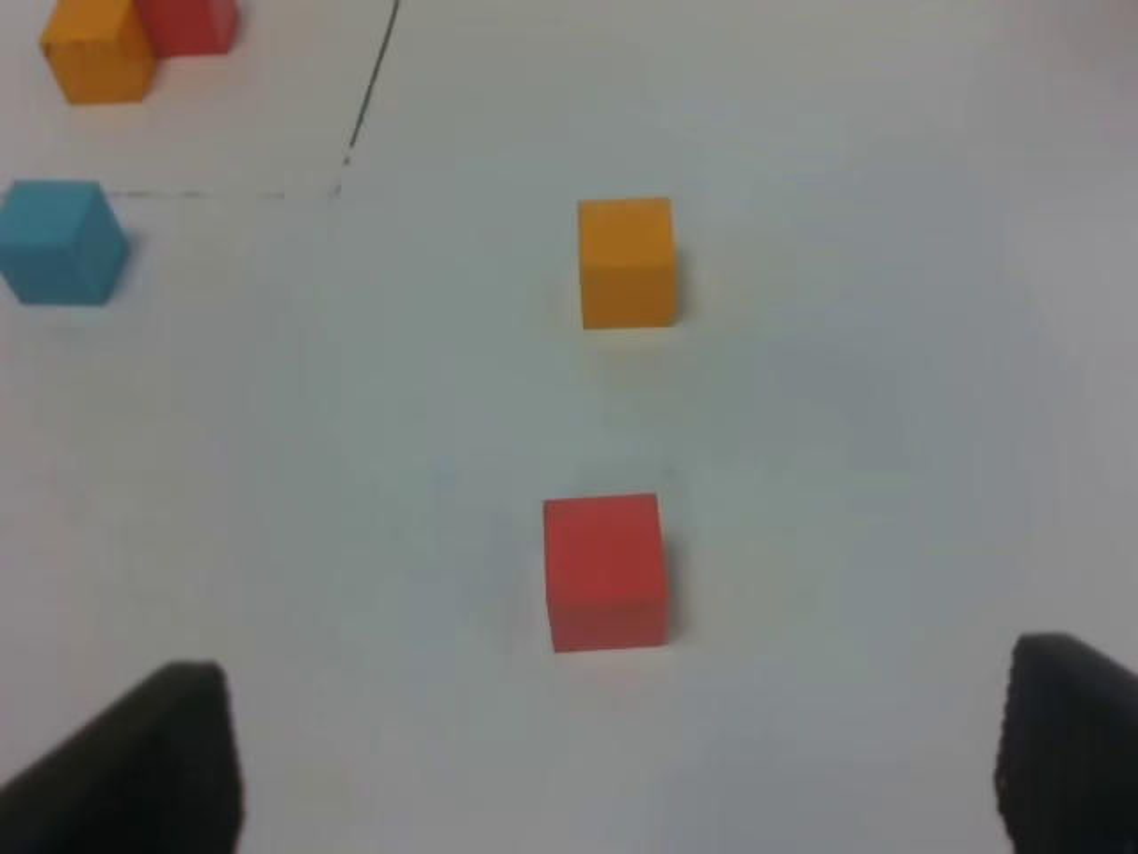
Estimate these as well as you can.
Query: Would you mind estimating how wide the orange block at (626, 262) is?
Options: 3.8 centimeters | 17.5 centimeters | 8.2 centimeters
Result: 3.8 centimeters
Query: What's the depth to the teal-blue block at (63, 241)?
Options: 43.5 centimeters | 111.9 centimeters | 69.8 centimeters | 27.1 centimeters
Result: 43.5 centimeters
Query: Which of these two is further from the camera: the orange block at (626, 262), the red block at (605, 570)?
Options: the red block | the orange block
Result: the orange block
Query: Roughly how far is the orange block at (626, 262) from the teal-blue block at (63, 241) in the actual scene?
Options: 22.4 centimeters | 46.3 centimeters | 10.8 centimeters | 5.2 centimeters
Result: 22.4 centimeters
